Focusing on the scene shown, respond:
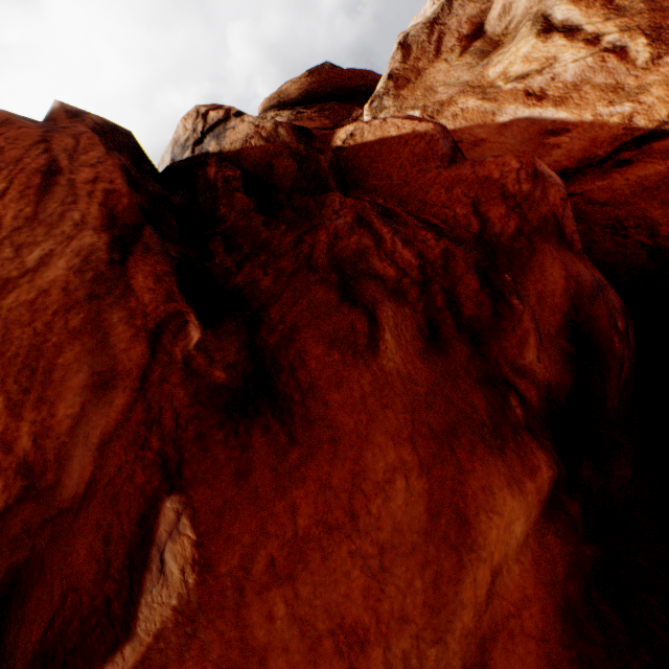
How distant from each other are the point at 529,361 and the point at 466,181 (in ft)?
8.83

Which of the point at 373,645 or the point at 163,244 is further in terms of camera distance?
the point at 163,244

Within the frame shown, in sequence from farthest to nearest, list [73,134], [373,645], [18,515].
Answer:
[73,134] > [18,515] > [373,645]

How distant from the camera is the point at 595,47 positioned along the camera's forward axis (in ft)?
22.7

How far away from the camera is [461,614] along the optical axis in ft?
6.51

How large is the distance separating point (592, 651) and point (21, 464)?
395 cm

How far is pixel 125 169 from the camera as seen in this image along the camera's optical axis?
3771 millimetres

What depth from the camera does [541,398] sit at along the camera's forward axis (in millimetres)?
3293

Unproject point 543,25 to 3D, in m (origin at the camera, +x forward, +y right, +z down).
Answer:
(7.43, 4.63, -6.86)

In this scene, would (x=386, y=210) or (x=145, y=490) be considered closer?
(x=145, y=490)

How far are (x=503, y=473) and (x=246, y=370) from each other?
6.74 ft

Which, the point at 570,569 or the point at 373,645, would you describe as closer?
the point at 373,645

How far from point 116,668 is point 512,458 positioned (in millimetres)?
2781

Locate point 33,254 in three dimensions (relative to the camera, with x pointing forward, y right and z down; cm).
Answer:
(272, -244, -65)

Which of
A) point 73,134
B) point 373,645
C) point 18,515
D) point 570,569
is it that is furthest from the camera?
point 73,134

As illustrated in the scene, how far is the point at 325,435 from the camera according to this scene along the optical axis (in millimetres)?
2096

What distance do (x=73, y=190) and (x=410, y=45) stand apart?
9.65 meters

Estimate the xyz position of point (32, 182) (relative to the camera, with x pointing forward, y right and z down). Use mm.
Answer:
(2994, -2699, -1361)

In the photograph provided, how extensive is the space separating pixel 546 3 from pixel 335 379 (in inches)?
404

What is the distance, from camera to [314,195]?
17.2 ft

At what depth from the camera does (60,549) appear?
2.16 meters

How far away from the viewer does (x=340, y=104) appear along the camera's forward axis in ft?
47.1

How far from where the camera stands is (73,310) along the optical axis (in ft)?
8.53
